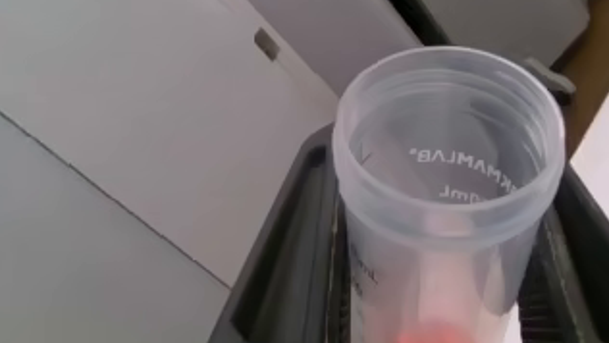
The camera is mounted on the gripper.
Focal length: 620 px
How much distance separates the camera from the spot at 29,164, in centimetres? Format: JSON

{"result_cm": 105}

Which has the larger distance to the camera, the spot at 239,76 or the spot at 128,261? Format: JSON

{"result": "spot at 128,261"}

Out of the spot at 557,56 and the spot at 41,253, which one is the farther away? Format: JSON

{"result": "spot at 557,56"}

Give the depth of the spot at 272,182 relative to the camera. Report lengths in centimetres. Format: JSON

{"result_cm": 105}

